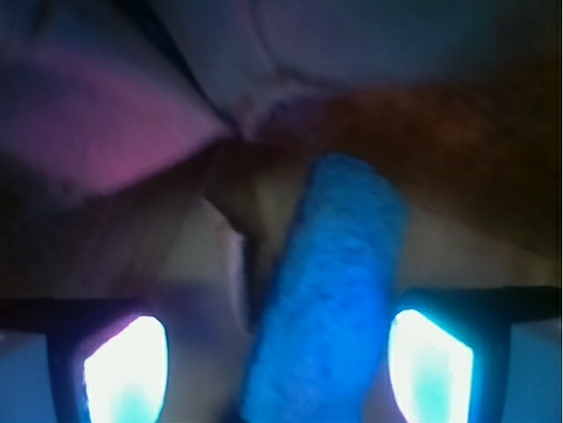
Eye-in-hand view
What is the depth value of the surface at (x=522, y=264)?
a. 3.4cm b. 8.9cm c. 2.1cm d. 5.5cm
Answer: b
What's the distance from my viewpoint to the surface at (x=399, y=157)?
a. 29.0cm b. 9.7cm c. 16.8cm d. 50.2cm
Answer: b
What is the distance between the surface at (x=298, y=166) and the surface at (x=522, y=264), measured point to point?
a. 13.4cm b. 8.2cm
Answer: b
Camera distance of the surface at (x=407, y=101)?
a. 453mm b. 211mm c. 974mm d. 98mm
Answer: d
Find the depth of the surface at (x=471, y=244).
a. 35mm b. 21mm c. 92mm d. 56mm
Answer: c
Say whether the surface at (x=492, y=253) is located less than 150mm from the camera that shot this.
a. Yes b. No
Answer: a
